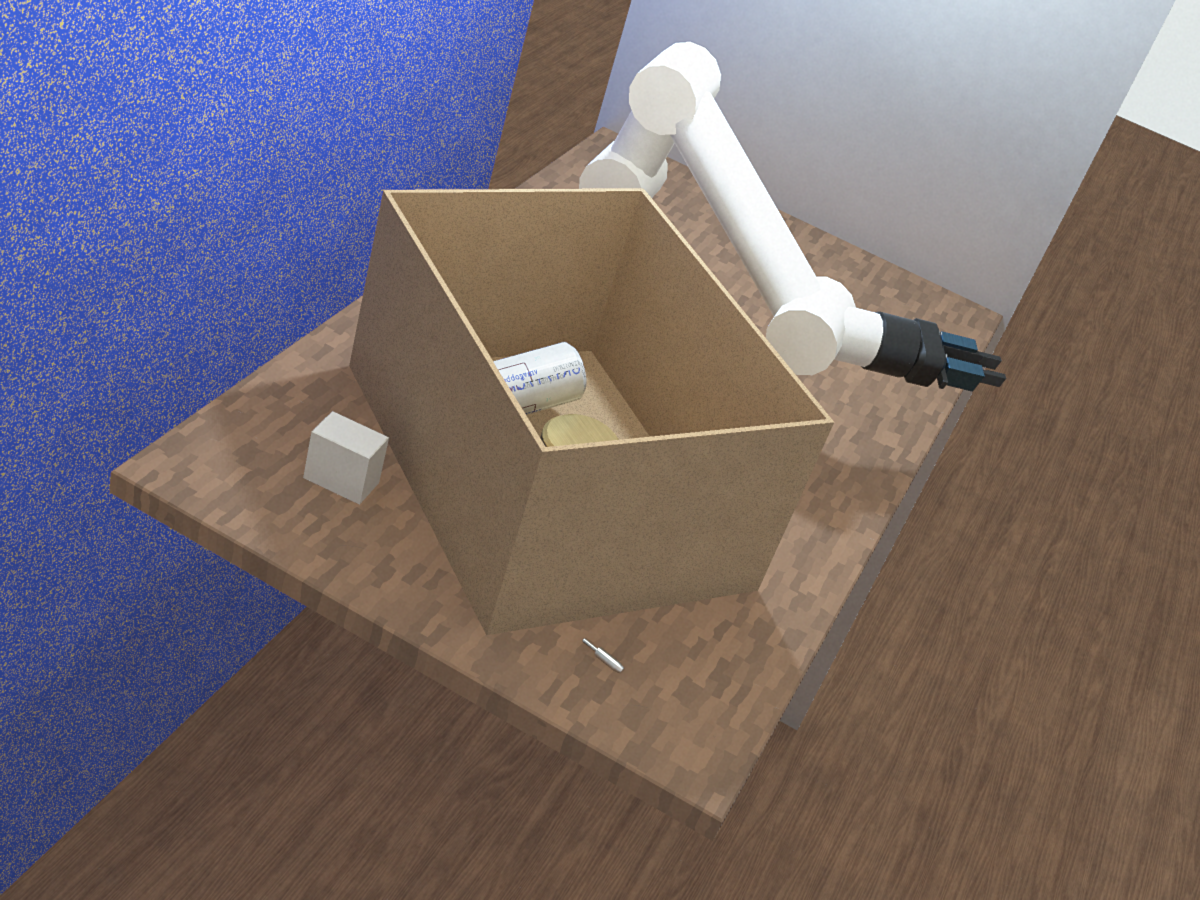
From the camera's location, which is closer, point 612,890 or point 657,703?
point 657,703

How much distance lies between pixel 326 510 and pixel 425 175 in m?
0.842

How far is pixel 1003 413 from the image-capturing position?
361.2cm

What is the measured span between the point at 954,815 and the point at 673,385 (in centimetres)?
130.1

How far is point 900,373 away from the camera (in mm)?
1619

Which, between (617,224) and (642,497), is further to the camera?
(617,224)

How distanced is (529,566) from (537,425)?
0.322 meters

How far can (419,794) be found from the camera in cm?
230.1

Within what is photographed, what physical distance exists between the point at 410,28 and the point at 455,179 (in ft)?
1.262

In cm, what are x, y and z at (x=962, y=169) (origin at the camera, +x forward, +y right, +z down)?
(200.8, 48.8, -37.8)

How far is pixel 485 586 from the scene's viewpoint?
1345 mm

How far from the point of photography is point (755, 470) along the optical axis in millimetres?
1362

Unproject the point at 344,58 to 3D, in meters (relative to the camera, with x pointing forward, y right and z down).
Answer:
(1.764, -0.302, -0.463)

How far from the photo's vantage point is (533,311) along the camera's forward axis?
166.3cm

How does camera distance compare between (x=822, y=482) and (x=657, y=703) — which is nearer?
(x=657, y=703)

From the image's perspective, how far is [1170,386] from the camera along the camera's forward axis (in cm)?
393.5

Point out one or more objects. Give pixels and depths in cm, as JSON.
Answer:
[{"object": "block", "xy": [345, 457], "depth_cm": 141.6}]

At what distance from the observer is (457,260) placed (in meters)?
1.568
